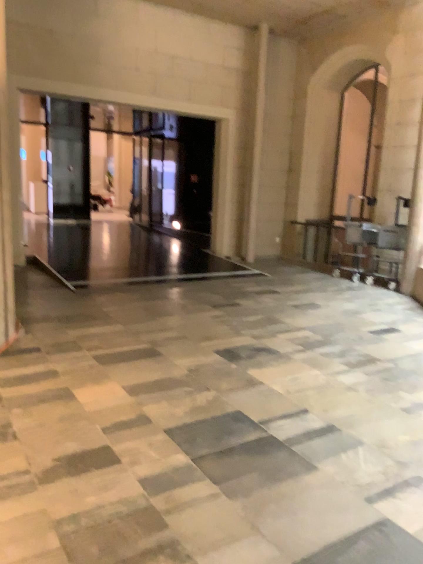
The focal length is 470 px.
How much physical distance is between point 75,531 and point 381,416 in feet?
7.04

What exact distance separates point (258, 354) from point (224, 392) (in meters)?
0.90

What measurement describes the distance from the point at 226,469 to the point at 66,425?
1.08 meters

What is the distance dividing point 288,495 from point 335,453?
53 cm

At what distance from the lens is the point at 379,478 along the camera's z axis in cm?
253

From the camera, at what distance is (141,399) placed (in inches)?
131

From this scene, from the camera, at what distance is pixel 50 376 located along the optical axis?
144 inches

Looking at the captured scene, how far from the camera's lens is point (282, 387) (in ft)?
12.0

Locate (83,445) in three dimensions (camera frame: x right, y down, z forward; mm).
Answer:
(-750, 960, 2721)

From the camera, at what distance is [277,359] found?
4.25 metres

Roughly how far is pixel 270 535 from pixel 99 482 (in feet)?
2.96

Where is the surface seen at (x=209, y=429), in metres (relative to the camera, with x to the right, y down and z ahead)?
(-0.02, 0.94, 2.95)

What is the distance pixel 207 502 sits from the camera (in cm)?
227

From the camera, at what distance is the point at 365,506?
7.53 feet

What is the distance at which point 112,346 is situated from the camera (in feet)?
14.3

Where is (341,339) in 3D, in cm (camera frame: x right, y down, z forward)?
(136, 62, 490)

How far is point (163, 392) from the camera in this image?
3.46m
